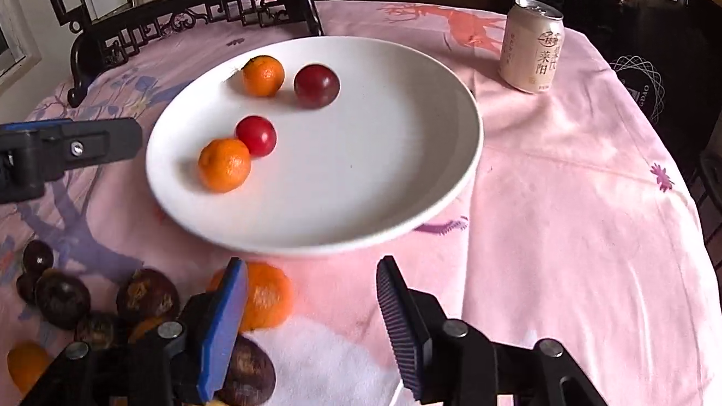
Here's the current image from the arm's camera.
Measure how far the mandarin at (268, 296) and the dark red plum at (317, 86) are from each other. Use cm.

17.6 cm

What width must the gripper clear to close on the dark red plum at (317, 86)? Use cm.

3.8 cm, roughly.

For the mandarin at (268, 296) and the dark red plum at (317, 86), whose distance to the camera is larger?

I think the dark red plum.

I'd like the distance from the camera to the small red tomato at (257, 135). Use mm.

235 mm or so.

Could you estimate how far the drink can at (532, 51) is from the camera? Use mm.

It's 257 mm away.

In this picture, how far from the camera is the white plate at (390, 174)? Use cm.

About 22.8 cm from the camera.

